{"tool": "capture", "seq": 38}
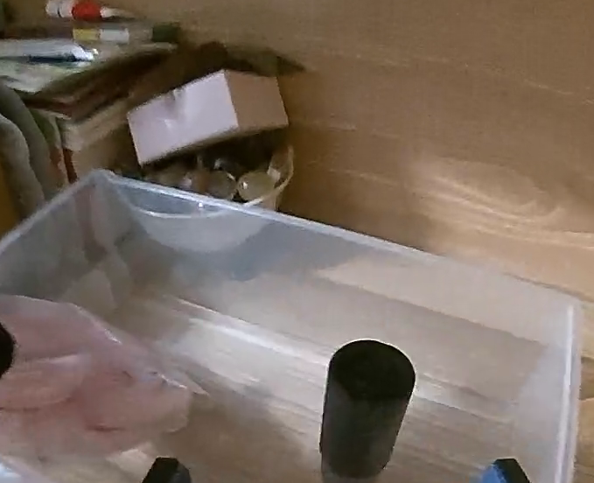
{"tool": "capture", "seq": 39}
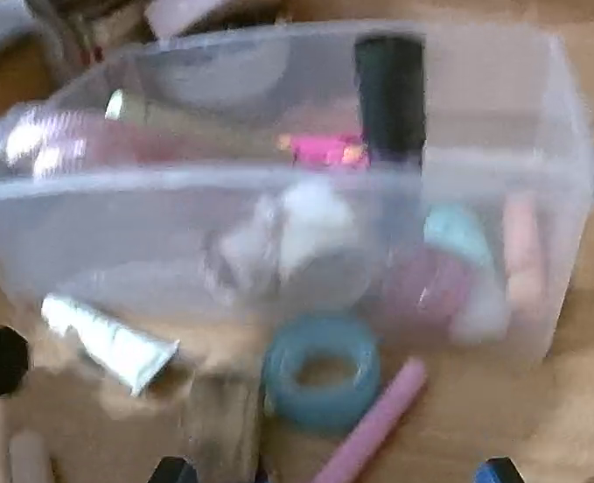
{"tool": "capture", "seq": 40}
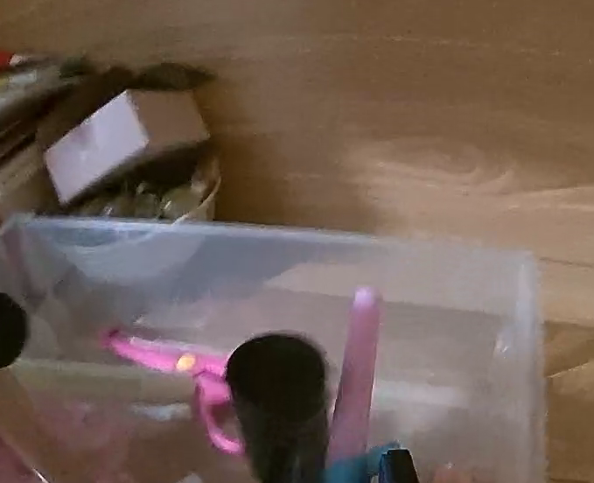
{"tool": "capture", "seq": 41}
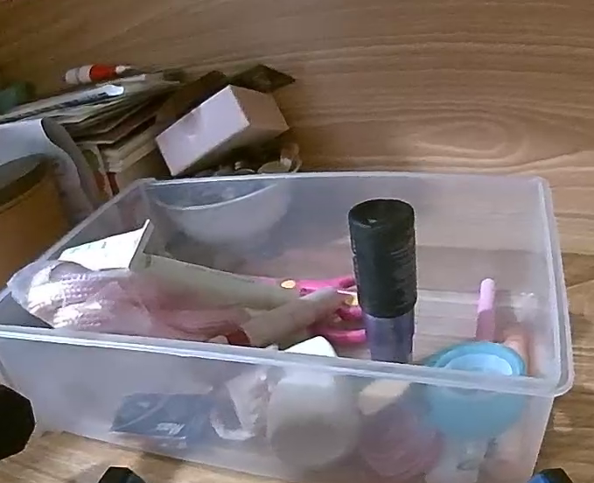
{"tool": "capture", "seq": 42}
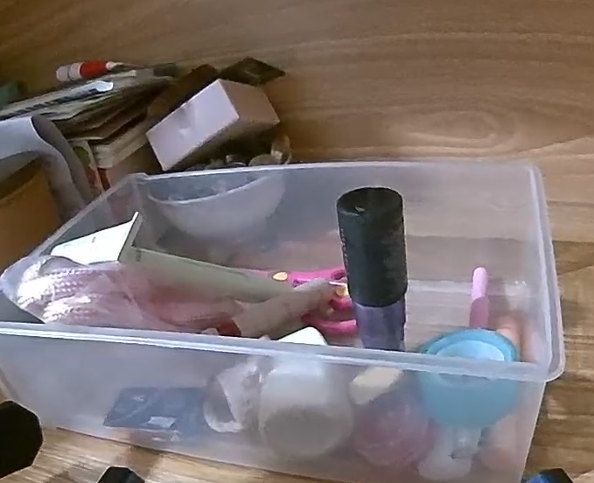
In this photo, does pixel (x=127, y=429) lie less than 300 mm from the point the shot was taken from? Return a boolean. true
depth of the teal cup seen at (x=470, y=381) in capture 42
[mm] about 150 mm
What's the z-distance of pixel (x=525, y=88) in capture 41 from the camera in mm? about 347 mm
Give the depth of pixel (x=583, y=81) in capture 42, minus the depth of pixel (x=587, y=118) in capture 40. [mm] 70 mm
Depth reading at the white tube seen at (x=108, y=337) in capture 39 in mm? about 208 mm
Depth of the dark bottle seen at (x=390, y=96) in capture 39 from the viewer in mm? about 189 mm
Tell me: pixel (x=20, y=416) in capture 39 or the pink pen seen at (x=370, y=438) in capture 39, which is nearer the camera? the pink pen seen at (x=370, y=438) in capture 39
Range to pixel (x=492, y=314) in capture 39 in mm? about 167 mm
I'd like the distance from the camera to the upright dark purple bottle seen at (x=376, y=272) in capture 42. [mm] about 210 mm
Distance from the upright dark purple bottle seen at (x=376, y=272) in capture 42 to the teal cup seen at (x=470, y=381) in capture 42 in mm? about 69 mm
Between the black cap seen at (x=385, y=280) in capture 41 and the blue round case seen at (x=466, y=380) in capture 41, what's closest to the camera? the blue round case
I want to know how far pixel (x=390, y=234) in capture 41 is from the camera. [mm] about 201 mm
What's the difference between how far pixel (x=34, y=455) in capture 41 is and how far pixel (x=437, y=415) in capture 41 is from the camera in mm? about 88 mm
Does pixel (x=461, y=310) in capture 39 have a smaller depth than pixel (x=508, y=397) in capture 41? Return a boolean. false
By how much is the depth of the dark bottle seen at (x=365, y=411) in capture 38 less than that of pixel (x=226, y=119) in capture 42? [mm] 211 mm
